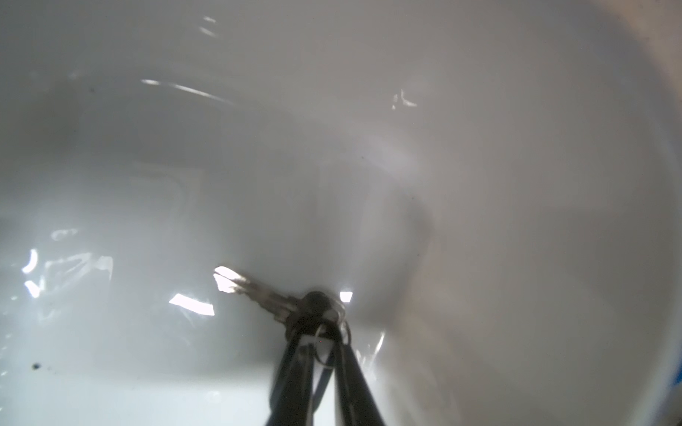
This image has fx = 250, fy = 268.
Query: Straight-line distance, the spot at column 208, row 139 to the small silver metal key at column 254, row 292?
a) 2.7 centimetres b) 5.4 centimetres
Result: b
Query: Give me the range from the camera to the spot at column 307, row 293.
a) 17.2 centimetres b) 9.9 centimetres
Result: b
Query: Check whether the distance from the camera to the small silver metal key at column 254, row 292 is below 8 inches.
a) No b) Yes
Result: b
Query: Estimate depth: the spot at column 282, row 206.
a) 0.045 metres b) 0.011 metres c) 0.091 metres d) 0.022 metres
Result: c
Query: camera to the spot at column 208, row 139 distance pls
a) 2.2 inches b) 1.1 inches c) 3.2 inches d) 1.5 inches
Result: c
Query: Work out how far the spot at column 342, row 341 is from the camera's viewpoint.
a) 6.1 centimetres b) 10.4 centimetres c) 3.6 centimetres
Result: b
